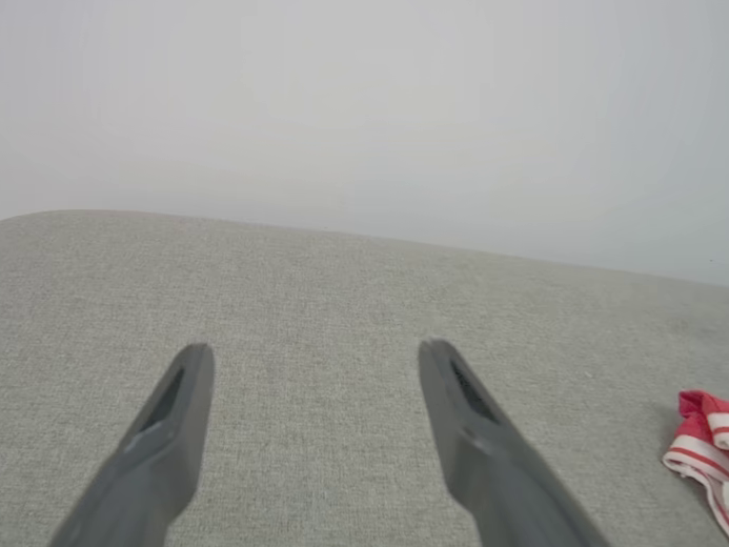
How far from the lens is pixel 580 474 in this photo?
0.269 m

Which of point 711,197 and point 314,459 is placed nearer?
point 314,459

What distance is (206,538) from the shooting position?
0.684 feet

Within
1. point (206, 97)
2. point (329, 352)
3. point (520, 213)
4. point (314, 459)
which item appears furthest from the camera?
point (520, 213)

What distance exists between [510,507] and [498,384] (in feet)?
0.833

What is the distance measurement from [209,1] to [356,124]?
189 millimetres

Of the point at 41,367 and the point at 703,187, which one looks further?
the point at 703,187

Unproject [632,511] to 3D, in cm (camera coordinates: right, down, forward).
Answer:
(12.9, 11.5, 25.7)

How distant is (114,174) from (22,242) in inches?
7.71

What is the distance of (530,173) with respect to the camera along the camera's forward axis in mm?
623

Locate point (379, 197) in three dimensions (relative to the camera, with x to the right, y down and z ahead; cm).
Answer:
(1.4, -9.0, 61.5)

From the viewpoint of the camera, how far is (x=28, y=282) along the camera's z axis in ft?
1.111

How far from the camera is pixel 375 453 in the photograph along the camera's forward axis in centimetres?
25.7

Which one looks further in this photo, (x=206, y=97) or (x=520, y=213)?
(x=520, y=213)

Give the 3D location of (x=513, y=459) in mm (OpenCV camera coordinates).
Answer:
(21, 26, 74)

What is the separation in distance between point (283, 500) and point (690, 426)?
22.3 cm

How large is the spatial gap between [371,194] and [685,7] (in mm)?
369

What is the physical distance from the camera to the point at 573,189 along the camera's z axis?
64.4 centimetres

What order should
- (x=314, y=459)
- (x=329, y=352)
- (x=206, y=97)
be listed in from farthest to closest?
(x=206, y=97)
(x=329, y=352)
(x=314, y=459)

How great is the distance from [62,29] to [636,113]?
615mm

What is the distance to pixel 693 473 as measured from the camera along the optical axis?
0.903 feet

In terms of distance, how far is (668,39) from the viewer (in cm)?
55.9

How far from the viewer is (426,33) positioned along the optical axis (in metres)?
0.522
